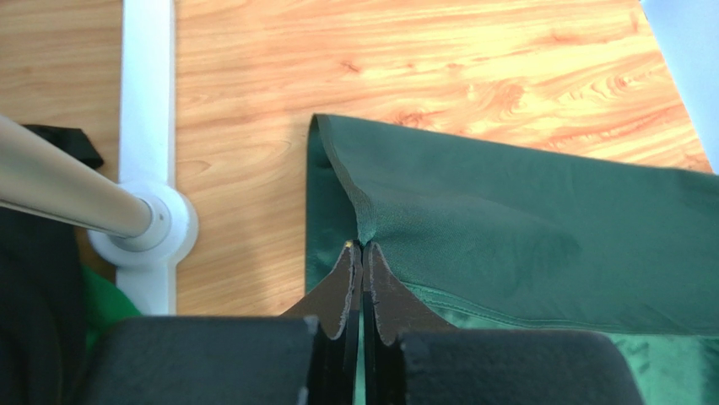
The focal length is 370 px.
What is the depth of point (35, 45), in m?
0.25
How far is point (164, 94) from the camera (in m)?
0.26
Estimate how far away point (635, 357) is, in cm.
32.5
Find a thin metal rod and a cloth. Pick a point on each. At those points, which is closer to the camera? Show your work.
Thin metal rod: pixel (53, 189), depth: about 12.0 cm
Cloth: pixel (532, 238), depth: about 31.8 cm
Compare the depths: 12.0 < 31.8
Closer to the camera: thin metal rod
